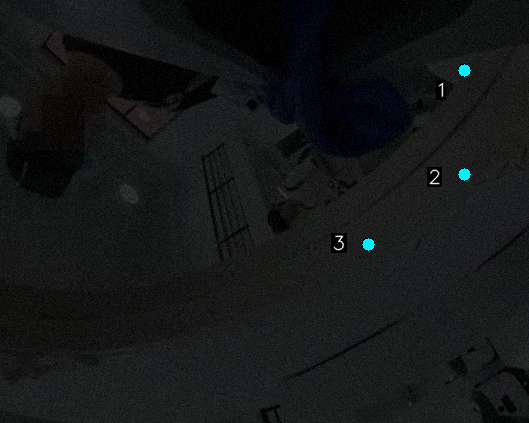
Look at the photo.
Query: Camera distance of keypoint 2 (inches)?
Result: 7.7 in
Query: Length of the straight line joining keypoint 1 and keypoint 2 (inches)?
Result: 3.9 in
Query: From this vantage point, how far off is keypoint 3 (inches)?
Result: 9.0 in
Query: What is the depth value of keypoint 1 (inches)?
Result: 6.7 in
